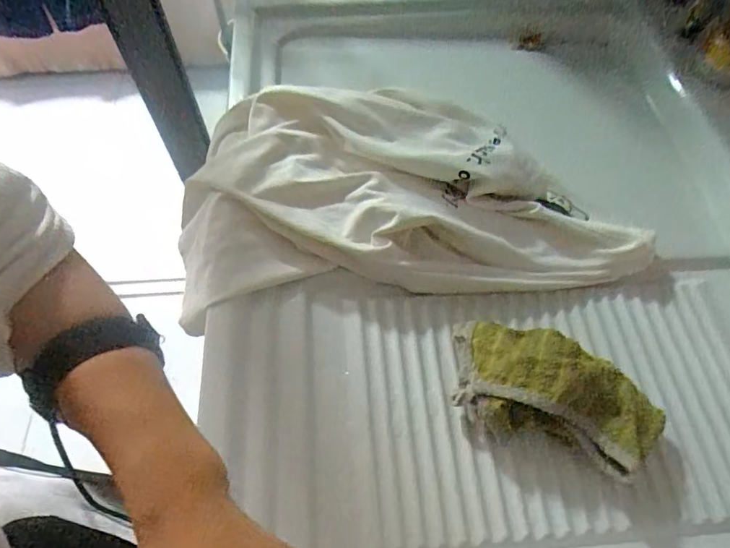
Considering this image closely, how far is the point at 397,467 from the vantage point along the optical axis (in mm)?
364

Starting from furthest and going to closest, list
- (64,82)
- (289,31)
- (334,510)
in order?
(64,82) > (289,31) > (334,510)

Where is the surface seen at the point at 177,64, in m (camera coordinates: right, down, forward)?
(-0.292, -0.327, 0.775)

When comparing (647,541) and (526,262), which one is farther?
(526,262)

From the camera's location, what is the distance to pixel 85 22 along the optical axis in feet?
5.528

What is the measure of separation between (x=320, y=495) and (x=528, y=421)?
0.533 feet

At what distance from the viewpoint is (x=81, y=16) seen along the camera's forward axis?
5.494ft

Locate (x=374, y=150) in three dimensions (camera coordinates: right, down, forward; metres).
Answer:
(0.009, -0.116, 0.462)

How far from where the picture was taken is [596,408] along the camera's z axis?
35.3 centimetres

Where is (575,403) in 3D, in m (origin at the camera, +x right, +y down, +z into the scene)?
(0.153, 0.094, 0.355)

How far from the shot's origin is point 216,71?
6.156 ft

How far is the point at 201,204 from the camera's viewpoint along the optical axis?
47.2 centimetres

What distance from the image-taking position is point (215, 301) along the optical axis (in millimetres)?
405

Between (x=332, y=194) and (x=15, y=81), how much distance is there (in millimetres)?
1980

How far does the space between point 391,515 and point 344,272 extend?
19.7cm

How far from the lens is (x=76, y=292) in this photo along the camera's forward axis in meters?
0.280

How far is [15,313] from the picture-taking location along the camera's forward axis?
0.259m

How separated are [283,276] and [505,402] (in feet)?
0.683

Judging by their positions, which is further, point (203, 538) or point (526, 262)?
point (526, 262)

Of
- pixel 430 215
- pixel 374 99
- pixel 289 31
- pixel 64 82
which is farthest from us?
pixel 64 82

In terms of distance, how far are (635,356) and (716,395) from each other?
0.076 meters

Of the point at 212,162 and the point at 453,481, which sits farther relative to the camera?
the point at 212,162

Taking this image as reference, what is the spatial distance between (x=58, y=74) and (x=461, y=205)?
6.399 ft
